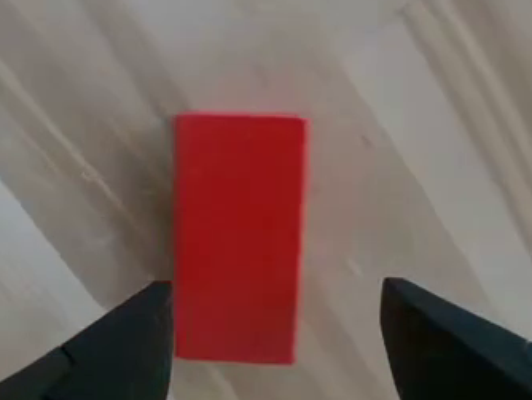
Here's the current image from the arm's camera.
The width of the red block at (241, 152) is 0.030 m.
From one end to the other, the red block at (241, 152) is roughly 0.060 m.
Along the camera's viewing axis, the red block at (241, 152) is 0.119 m out.
